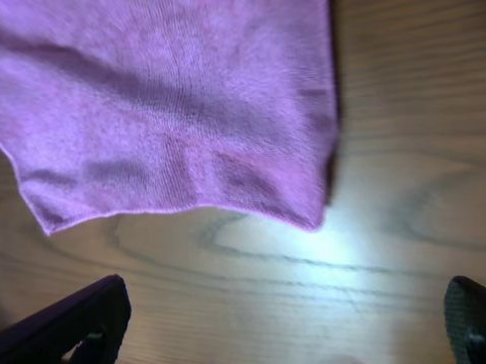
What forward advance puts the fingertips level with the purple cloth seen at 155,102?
132 millimetres.

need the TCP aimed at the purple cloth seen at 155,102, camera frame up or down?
Up.

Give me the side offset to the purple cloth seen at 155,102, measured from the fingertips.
Left 79 millimetres.

